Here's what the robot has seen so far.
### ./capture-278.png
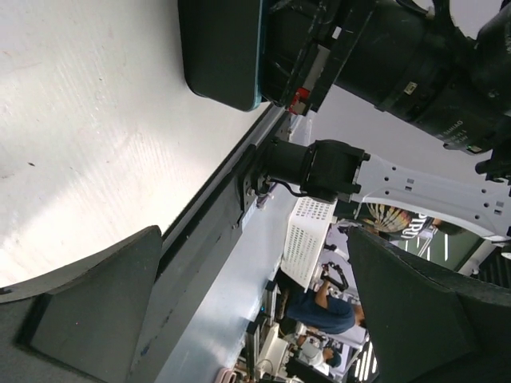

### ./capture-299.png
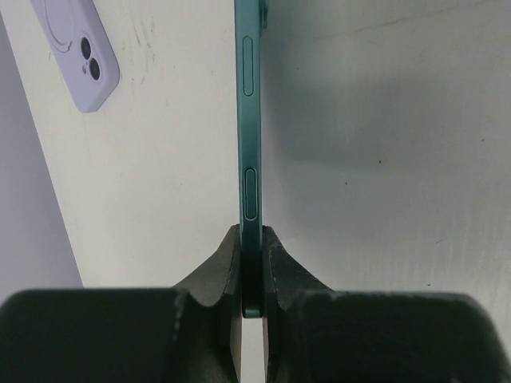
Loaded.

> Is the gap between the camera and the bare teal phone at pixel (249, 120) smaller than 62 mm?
no
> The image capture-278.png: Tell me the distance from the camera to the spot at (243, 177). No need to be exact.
420 mm
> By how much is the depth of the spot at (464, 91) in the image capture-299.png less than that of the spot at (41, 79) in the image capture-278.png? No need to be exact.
34 mm
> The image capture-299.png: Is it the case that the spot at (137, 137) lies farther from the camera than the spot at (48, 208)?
no
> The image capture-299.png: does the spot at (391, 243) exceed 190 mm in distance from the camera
no
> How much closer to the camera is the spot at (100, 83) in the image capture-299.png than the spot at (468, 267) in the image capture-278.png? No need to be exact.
4146 mm
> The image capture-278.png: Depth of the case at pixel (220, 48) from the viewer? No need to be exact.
215 mm
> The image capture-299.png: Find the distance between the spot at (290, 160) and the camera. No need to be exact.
168 mm
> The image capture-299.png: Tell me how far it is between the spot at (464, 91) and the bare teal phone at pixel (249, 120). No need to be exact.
78 mm
